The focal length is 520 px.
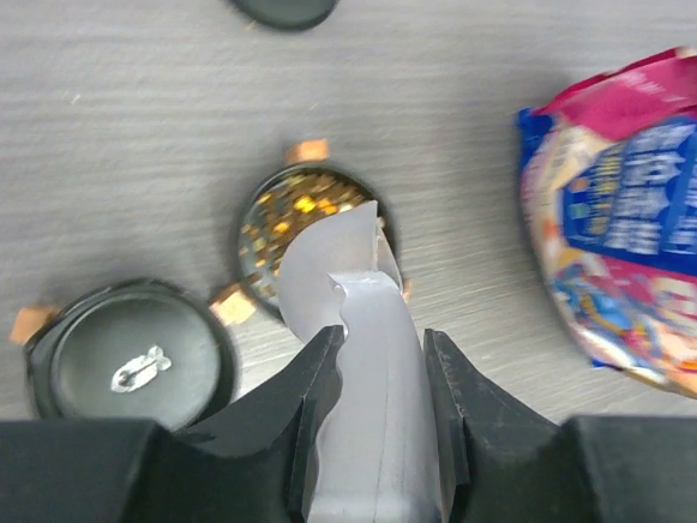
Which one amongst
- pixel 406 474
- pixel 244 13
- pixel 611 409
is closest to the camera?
pixel 406 474

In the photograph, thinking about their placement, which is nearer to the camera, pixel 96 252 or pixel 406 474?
pixel 406 474

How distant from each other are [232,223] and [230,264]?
32mm

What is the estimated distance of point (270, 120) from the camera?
1.416ft

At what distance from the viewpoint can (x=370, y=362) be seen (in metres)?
0.13

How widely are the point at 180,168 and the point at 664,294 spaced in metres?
0.35

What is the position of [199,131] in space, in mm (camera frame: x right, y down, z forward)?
(-114, -100, 412)

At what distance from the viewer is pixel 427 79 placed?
48.4 centimetres

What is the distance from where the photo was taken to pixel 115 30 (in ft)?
1.28

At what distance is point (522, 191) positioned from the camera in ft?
1.62

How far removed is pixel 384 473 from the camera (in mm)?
96

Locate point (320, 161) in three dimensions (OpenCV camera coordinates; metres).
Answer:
(-0.020, -0.075, 0.394)

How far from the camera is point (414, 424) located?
0.11m

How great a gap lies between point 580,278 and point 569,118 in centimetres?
15.2

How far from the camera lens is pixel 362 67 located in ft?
1.51

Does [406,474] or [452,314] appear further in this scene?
[452,314]

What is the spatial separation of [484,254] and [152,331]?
0.31 m

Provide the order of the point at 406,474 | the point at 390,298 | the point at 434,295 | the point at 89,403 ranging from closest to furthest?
1. the point at 406,474
2. the point at 390,298
3. the point at 89,403
4. the point at 434,295

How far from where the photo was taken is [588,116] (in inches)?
16.45

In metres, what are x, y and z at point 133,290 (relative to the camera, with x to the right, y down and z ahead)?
(-0.148, 0.021, 0.370)

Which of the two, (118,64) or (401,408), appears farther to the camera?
(118,64)

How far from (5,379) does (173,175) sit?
0.594ft

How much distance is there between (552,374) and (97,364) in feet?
1.42
